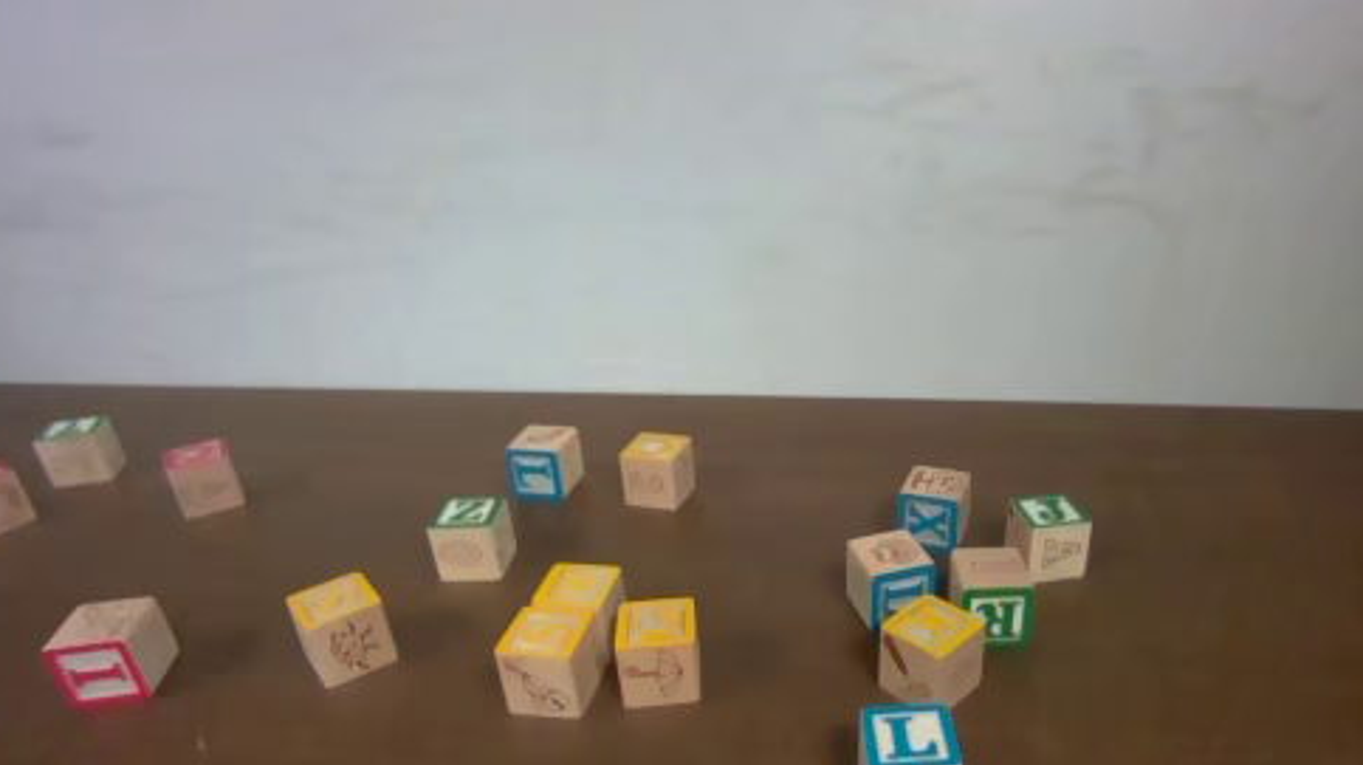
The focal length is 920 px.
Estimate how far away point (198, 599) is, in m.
0.434
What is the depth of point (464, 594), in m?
0.435
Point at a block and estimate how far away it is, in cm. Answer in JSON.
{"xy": [912, 763], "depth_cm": 29.5}
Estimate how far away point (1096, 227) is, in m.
0.575
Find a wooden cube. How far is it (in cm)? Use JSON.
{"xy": [342, 619], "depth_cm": 37.2}
